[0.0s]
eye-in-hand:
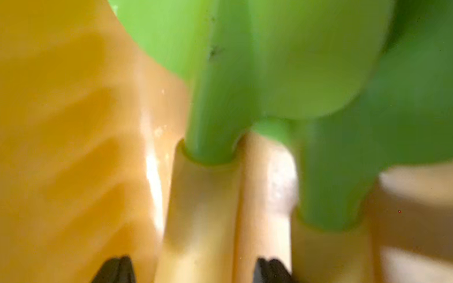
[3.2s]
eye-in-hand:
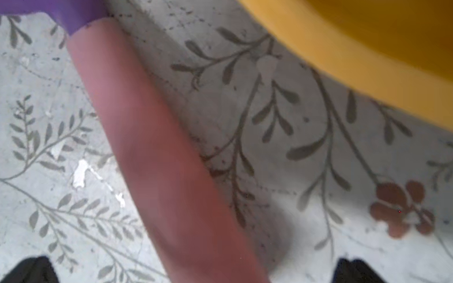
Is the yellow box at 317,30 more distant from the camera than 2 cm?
Yes
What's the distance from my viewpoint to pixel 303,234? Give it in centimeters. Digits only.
13.8
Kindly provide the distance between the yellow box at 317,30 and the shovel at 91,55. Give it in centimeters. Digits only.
8.3
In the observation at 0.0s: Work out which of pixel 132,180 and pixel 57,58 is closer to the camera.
pixel 57,58
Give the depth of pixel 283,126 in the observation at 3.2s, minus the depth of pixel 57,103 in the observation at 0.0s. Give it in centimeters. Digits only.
3.1
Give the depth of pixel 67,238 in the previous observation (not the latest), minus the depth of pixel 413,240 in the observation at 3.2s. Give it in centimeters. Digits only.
-2.4
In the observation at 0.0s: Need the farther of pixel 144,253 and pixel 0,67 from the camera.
pixel 144,253
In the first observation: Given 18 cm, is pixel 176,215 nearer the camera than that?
Yes
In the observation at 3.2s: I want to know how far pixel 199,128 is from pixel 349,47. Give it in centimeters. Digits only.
8.2
